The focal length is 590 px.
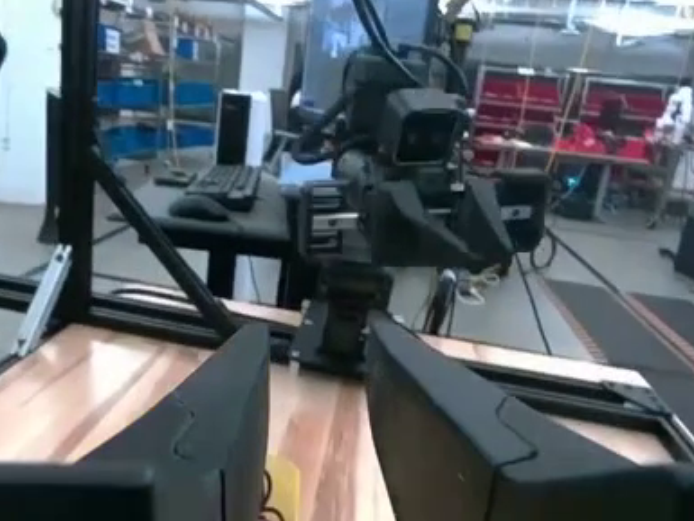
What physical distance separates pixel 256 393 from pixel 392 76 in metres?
0.417

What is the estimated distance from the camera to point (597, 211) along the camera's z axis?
5.406 m

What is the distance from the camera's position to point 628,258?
523.1cm

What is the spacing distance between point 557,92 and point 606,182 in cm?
87.4

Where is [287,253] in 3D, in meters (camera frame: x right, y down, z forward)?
(-0.116, -0.014, 1.101)

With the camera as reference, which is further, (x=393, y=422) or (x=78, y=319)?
(x=78, y=319)

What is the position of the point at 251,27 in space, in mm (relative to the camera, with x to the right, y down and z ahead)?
(-824, -1992, 4891)

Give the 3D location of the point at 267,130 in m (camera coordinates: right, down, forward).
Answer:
(-0.279, -0.450, 2.001)

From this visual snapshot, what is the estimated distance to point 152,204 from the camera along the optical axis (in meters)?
1.146

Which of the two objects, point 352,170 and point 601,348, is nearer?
point 352,170

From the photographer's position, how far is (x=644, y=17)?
16.036ft

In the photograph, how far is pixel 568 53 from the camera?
196.24 inches

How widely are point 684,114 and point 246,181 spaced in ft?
15.668

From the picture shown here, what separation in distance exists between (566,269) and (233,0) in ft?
11.264

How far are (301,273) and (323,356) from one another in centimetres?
38.5

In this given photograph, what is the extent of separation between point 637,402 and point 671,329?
130.43 inches

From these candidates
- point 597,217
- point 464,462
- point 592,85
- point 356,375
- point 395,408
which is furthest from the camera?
point 597,217

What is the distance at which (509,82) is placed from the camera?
5.039 m

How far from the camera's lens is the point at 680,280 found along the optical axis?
15.768 feet

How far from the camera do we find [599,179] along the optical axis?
5.328 m

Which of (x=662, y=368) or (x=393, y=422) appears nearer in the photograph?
(x=393, y=422)

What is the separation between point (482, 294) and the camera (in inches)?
151.40

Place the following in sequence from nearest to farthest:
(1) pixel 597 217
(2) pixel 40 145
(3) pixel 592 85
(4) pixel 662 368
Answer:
(4) pixel 662 368 < (2) pixel 40 145 < (3) pixel 592 85 < (1) pixel 597 217
